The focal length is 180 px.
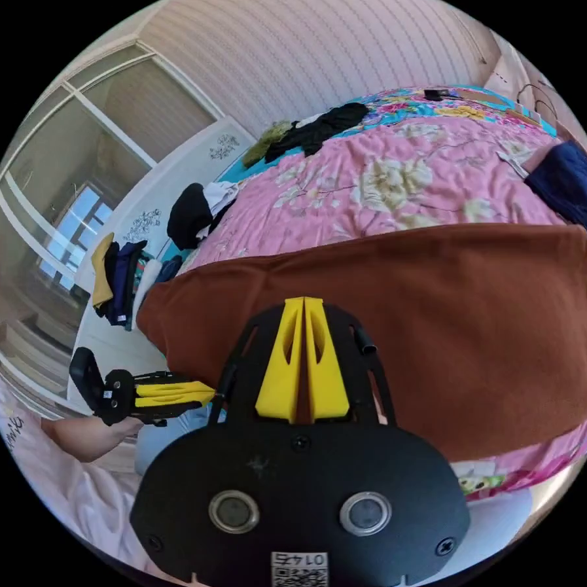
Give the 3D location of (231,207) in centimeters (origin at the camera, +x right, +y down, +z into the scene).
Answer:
(-25.1, -34.7, 67.3)

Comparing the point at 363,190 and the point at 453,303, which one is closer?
the point at 453,303

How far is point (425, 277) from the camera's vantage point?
15.0 centimetres

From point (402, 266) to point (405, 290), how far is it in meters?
0.029

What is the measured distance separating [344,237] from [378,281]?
10.6cm

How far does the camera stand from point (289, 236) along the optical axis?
345 mm

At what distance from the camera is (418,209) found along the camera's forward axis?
0.210 meters

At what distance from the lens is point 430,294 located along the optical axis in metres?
0.140

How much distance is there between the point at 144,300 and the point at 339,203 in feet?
2.284

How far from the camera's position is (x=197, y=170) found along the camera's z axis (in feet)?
3.897

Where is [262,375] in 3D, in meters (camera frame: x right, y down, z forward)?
(-0.013, 0.033, 0.070)

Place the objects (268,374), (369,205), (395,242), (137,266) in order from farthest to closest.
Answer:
(137,266)
(369,205)
(395,242)
(268,374)

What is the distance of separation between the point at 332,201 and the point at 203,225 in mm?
494

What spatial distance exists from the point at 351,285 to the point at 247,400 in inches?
6.69

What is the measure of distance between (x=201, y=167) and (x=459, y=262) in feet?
5.727

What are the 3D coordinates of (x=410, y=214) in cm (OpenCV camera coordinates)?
(16.3, -11.2, 21.4)

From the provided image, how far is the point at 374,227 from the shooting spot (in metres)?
0.236

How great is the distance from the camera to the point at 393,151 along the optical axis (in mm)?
296

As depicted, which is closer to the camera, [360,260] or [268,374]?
[268,374]

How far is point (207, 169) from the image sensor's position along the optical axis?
1.253 metres

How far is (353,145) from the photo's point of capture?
392 mm

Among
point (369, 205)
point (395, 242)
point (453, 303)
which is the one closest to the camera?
point (453, 303)

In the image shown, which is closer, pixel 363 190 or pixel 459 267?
pixel 459 267
